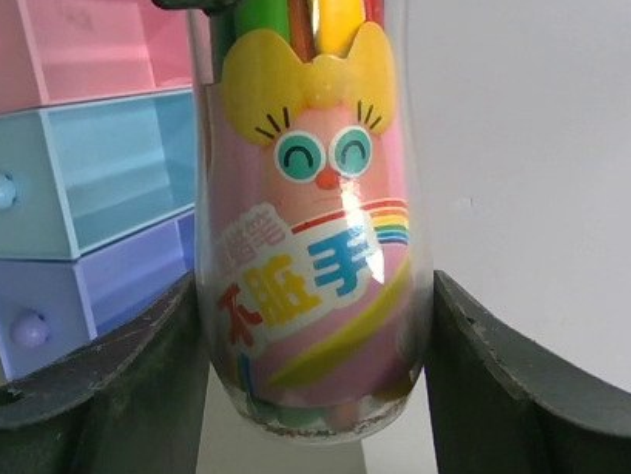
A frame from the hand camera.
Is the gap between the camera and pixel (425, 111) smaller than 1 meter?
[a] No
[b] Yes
[b]
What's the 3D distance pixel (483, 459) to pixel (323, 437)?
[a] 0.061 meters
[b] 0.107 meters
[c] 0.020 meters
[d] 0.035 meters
[d]
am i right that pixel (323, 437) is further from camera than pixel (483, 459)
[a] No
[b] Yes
[b]
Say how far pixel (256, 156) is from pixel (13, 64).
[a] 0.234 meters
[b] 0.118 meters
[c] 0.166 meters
[a]
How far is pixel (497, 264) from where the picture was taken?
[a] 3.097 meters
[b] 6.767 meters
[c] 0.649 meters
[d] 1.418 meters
[c]
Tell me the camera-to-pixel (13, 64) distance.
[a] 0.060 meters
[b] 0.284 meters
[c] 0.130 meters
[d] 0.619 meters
[b]
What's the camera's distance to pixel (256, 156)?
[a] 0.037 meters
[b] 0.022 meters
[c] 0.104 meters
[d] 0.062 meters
[c]
